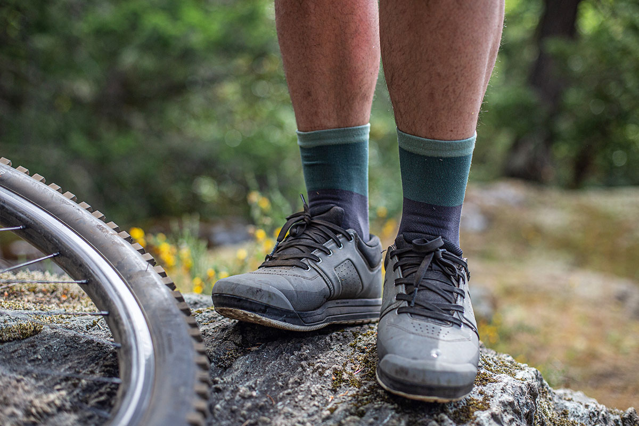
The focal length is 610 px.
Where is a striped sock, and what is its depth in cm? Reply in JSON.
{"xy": [434, 185], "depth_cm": 72.5}
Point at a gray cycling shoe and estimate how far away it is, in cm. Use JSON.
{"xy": [427, 322], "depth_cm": 68.3}
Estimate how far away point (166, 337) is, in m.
0.588
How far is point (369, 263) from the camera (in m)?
0.855
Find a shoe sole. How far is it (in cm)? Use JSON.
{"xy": [299, 318], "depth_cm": 75.1}
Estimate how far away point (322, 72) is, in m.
0.821
